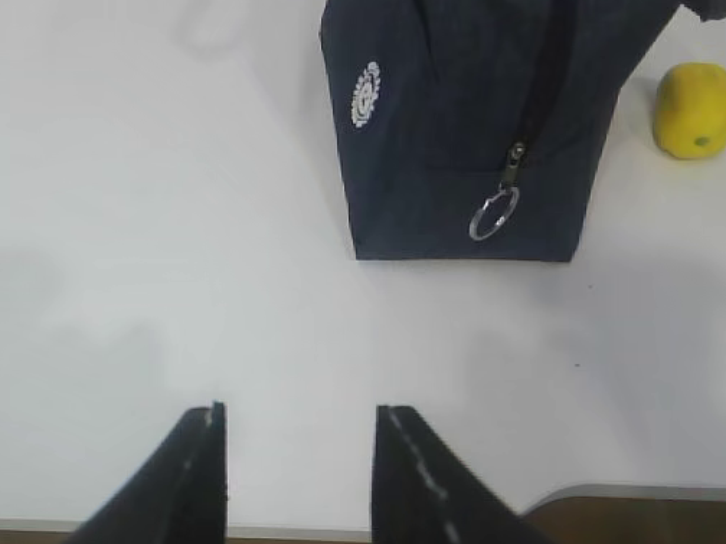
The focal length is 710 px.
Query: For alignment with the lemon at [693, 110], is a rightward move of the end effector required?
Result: yes
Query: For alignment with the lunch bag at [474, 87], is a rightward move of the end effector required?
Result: yes
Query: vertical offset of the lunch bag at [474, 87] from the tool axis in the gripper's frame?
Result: You'd move 3.7 centimetres up.
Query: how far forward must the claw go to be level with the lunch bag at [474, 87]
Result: That'd be 24.1 centimetres.
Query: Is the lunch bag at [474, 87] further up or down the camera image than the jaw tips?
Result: In the camera image, the lunch bag at [474, 87] appears further up.
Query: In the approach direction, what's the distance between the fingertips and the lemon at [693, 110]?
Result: About 35.7 centimetres.
